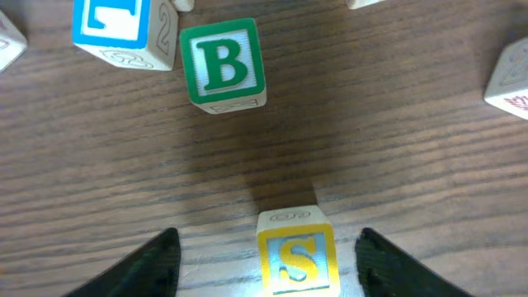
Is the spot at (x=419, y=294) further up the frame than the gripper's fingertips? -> No.
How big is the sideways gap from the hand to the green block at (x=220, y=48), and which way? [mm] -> About 17 millimetres to the left, I think.
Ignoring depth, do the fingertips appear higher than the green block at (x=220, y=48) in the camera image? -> No.
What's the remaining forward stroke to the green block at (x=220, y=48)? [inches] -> Estimated 1.5 inches.
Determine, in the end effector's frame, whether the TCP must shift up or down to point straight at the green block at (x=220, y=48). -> Go up.
